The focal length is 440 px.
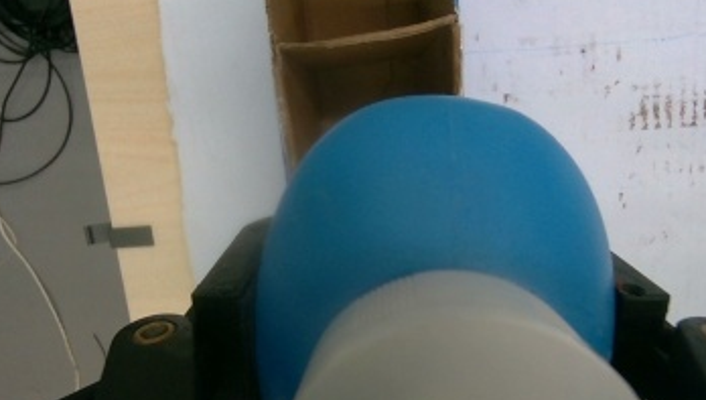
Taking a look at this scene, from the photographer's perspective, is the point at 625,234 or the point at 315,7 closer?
the point at 315,7

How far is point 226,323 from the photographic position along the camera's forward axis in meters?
0.077

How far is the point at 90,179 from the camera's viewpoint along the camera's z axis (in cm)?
112.1

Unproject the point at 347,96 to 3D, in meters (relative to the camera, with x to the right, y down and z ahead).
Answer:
(-0.004, -0.093, 0.401)

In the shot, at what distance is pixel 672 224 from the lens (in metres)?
0.415

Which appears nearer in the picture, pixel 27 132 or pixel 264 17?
pixel 264 17

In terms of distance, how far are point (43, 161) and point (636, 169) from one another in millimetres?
1266

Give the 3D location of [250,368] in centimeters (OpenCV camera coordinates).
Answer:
(-1.8, 3.0, 7.8)

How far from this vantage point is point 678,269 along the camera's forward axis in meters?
0.423

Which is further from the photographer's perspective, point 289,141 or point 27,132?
point 27,132

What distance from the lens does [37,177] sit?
112.6cm

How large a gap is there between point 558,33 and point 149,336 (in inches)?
16.55

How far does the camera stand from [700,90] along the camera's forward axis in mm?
393

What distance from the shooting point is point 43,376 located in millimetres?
1222

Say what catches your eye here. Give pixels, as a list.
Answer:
- white cap (463, 378)

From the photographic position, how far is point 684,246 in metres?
0.419

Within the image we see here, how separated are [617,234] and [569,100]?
140 millimetres

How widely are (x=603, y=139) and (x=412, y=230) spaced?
405 millimetres
